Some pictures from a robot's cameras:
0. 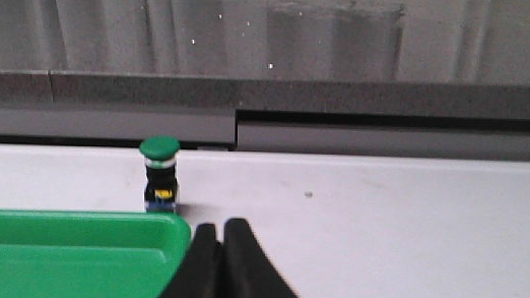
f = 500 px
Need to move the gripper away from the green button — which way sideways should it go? right
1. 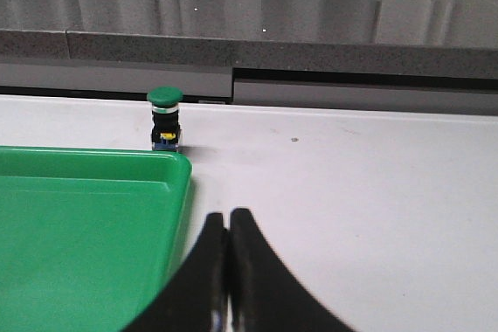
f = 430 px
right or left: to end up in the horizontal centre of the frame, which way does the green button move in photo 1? right
